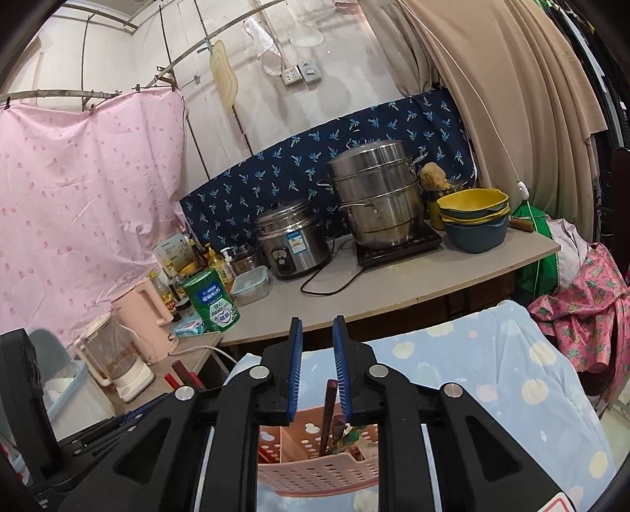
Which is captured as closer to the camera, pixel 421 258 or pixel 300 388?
pixel 300 388

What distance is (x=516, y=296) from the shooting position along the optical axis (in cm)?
62.6

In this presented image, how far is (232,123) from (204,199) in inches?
16.77

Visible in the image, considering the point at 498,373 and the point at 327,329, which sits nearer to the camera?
the point at 498,373

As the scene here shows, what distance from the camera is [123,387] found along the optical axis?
45.7 centimetres

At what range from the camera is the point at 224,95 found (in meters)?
0.832

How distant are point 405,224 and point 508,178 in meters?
0.588

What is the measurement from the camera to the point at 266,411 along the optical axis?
0.209 feet

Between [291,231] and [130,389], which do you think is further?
[291,231]

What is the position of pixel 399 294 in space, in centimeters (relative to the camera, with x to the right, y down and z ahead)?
(21.0, 7.4, 59.0)

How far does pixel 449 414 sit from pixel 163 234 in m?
1.304

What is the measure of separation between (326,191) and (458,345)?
0.853 m

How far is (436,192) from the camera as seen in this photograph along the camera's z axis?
2.570 feet

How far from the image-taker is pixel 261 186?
1.076m

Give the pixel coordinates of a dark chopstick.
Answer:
(328, 410)

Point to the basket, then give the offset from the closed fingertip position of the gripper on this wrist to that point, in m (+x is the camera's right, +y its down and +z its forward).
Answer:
(315,472), offset (-0.003, 0.182, 0.058)

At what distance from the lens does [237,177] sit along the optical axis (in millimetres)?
1069

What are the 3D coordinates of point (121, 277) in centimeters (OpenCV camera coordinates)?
(-76.3, 5.1, 72.9)

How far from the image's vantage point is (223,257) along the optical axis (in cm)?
109.9
